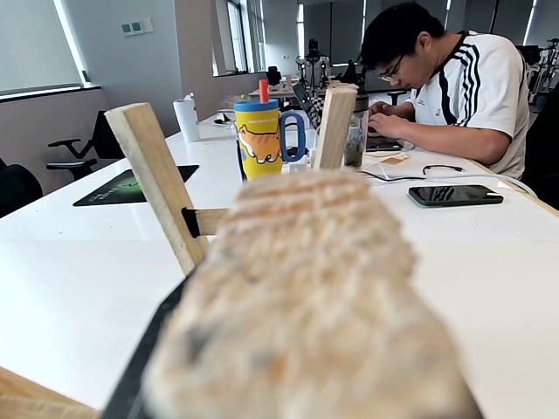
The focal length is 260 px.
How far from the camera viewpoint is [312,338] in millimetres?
66

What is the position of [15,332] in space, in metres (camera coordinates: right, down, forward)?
(-0.321, 0.131, 0.312)

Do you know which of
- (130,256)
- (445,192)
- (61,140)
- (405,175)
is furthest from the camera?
(61,140)

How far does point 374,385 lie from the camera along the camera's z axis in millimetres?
67

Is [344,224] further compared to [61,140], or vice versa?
[61,140]

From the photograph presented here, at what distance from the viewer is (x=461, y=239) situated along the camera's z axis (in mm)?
409

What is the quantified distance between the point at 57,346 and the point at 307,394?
36.2 centimetres

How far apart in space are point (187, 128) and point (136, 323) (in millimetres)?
983

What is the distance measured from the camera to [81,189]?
2.390ft

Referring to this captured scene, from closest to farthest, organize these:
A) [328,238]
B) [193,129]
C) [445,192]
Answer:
[328,238] < [445,192] < [193,129]

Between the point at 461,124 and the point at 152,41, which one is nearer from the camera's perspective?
the point at 461,124

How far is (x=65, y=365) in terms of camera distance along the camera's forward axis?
27.1cm

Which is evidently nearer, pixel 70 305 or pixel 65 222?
pixel 70 305

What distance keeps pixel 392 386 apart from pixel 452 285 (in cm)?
31.8

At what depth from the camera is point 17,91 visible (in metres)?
1.608

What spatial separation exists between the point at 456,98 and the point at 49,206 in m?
1.108

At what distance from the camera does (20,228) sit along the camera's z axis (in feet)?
1.815

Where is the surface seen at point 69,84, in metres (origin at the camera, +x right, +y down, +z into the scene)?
(-1.571, -1.006, 1.929)

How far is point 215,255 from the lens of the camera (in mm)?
90

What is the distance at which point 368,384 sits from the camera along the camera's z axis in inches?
2.59

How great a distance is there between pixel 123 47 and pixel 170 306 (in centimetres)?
247.5

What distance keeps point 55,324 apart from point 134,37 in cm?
221.6

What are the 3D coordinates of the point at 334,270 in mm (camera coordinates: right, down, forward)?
(17, 16, 89)
